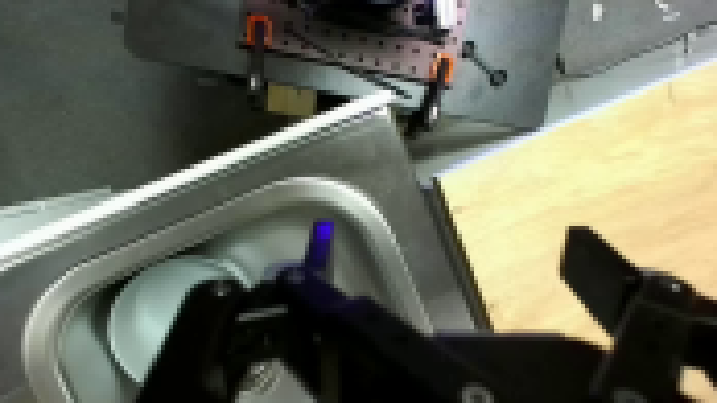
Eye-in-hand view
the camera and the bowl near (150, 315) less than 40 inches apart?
Yes

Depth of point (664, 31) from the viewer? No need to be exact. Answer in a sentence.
The range from the camera to point (664, 31) is 58 inches.

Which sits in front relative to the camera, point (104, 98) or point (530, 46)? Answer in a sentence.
Between point (104, 98) and point (530, 46), the one more in the foreground is point (530, 46).

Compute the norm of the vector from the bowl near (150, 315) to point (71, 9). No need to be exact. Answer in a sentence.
From the bowl near (150, 315) to point (71, 9) it is 48 inches.

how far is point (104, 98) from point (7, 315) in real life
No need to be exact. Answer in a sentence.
The distance separating point (7, 315) and point (104, 98) is roughly 44 inches.

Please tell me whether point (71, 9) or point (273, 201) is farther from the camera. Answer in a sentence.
For point (71, 9) versus point (273, 201), the deeper object is point (71, 9).

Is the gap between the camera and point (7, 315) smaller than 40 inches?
Yes

